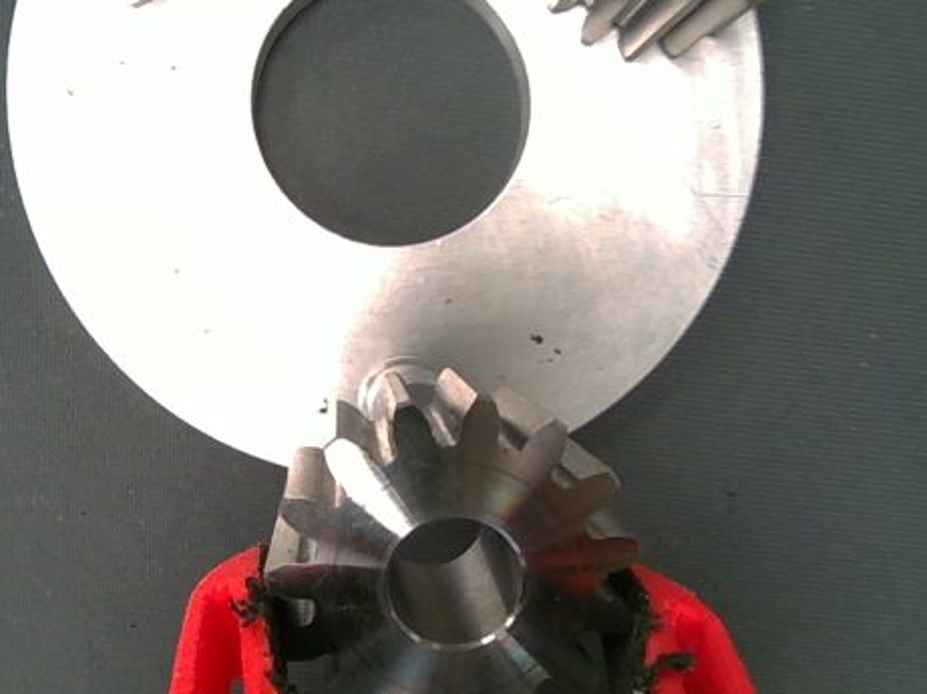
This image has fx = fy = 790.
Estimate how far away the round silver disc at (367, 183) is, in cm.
14.4
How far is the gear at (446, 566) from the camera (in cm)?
8.7
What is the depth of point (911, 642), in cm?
16.0
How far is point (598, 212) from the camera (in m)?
0.142
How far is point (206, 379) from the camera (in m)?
0.142
